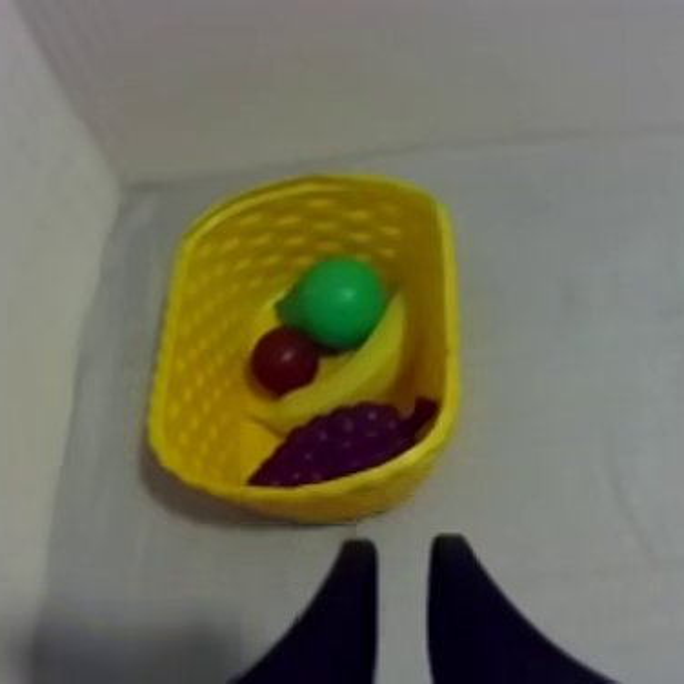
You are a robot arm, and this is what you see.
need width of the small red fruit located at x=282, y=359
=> I'd put it at 4.8 centimeters.
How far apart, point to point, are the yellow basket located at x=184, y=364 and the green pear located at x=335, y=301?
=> Roughly 11.6 centimeters.
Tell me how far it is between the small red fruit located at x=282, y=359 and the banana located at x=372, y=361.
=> About 6.5 centimeters.
